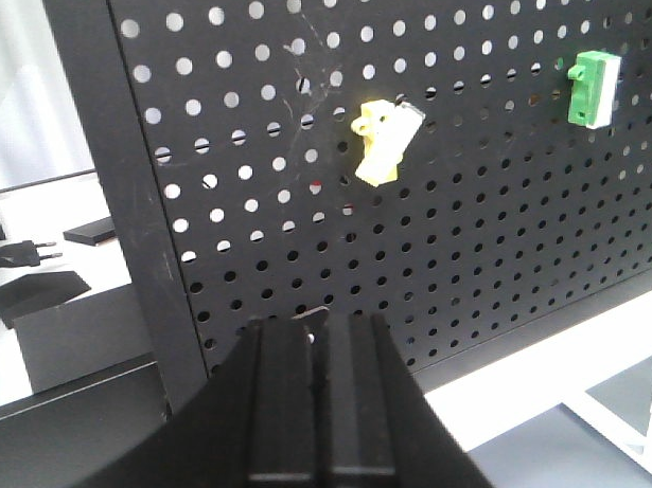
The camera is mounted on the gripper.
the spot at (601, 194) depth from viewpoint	33.2 cm
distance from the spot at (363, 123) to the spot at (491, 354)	19.4 cm
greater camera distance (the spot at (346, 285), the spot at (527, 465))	the spot at (527, 465)
